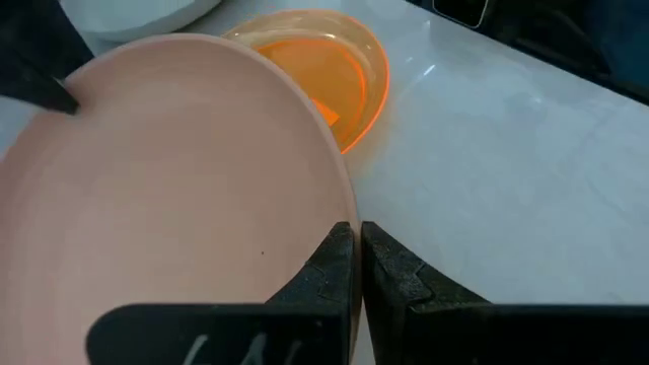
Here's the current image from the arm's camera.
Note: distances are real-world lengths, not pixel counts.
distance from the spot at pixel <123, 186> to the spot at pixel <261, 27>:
17.4 cm
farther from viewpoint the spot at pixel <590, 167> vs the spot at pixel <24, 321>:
the spot at pixel <590, 167>
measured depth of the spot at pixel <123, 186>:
16.3 cm
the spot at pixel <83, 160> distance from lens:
16.5 cm
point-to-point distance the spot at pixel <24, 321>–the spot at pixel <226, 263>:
10.3 cm
